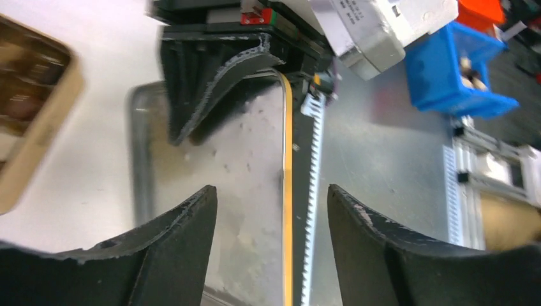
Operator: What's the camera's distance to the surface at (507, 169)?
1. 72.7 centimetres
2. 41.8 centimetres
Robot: 1
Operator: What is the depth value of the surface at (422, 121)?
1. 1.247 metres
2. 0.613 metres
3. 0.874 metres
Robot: 2
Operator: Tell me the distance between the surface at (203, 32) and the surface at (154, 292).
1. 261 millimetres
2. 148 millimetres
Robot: 2
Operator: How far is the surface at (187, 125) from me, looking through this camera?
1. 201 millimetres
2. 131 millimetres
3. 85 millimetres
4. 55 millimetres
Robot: 1
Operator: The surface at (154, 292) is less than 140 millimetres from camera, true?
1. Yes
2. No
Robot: 1
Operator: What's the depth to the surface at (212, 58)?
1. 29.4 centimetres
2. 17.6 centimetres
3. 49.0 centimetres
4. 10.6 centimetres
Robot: 2
